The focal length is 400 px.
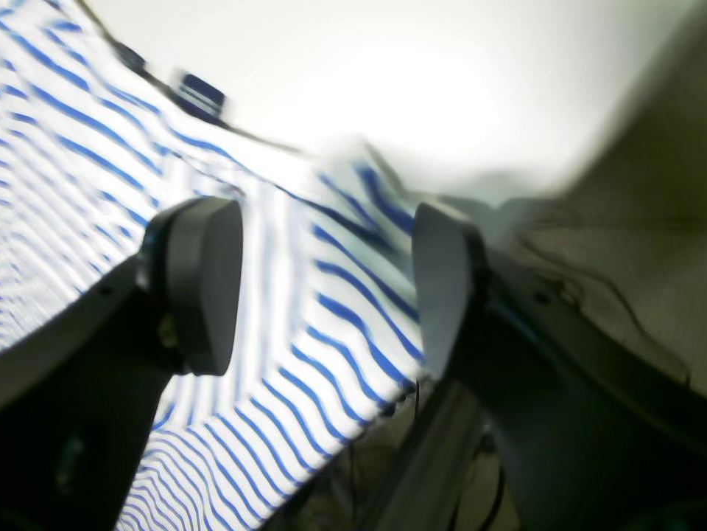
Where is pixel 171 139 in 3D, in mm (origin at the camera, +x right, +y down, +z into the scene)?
(-99, -68, 212)

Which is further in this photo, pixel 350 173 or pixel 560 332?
pixel 350 173

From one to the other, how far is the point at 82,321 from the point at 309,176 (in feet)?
0.417

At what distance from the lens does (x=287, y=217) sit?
0.191 meters

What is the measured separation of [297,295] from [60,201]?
0.214 m

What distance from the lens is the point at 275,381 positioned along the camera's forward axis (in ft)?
0.743

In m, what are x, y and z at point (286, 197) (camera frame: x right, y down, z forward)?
(-0.032, -0.032, 0.189)

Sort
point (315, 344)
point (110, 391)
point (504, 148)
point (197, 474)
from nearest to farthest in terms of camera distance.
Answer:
1. point (110, 391)
2. point (504, 148)
3. point (315, 344)
4. point (197, 474)

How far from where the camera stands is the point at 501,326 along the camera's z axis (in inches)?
3.01

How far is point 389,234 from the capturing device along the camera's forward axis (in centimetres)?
16.9

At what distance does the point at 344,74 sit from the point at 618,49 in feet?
0.293

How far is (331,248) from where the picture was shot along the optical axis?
18.4 cm

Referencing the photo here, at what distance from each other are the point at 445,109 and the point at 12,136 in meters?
0.333

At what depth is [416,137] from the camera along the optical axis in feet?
0.506

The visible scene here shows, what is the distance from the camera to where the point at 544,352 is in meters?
0.066

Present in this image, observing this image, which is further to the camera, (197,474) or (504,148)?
(197,474)

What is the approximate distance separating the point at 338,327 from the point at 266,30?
0.443ft

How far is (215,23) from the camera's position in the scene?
0.589 feet

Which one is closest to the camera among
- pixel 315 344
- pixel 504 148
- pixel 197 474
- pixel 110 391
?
pixel 110 391

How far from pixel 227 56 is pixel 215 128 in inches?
1.31

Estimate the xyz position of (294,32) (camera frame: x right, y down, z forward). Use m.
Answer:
(-0.024, -0.095, 0.163)

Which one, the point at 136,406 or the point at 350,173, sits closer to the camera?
the point at 136,406

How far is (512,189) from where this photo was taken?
5.69 inches
